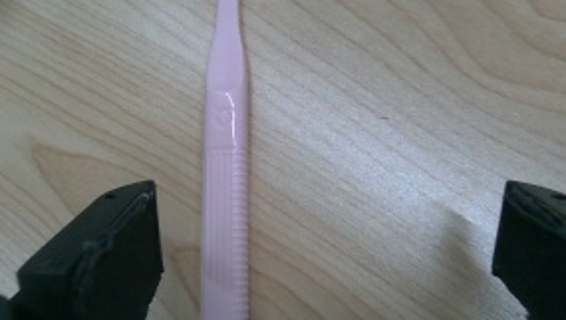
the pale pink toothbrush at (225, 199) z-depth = 11.8 cm
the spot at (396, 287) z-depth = 11.4 cm
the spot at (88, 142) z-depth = 13.4 cm
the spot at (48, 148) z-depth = 13.5 cm
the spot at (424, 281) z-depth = 11.3 cm
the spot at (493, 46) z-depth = 12.7 cm
